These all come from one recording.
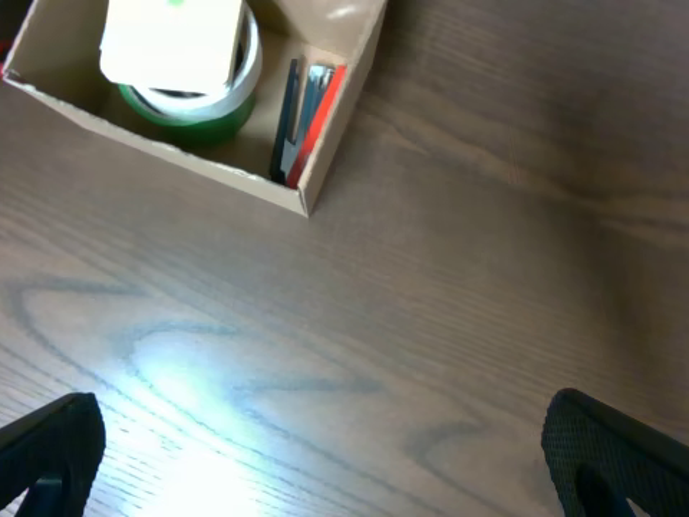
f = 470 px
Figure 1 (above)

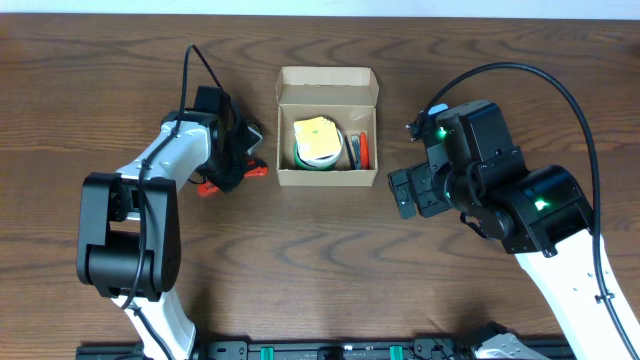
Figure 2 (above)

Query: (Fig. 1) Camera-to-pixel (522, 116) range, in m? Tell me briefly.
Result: Relative to the camera, pixel (522, 116) sits at a depth of 0.372 meters.
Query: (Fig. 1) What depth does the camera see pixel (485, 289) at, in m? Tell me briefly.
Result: The distance between the lens and pixel (485, 289) is 0.362 meters.
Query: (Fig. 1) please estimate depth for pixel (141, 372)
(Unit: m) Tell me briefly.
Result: The range from the camera to pixel (141, 372) is 0.345 meters.
